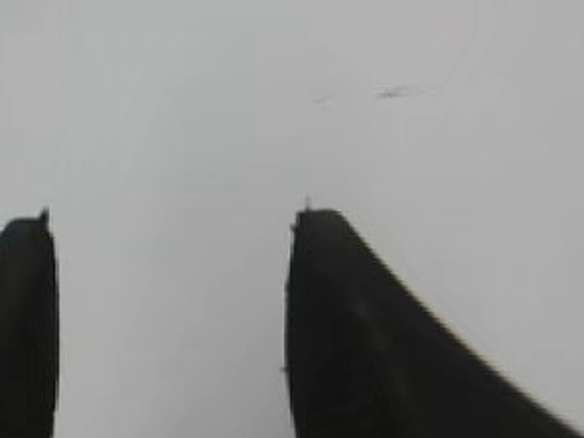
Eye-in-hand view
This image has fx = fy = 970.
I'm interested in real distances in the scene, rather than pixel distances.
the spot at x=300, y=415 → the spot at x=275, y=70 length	0.322 m
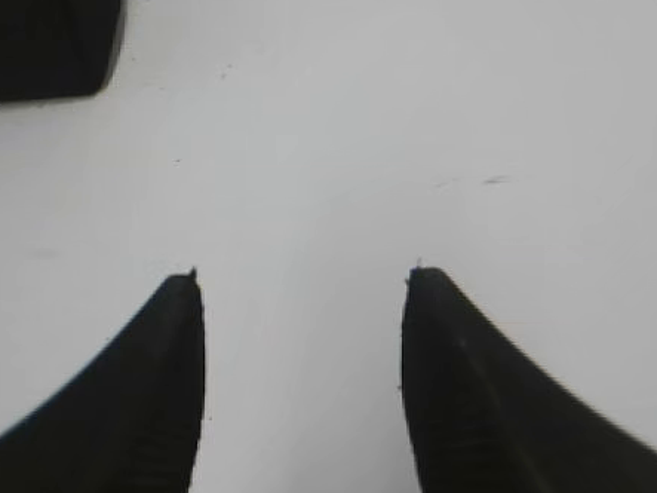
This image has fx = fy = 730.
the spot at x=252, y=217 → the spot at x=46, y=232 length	0.113 m
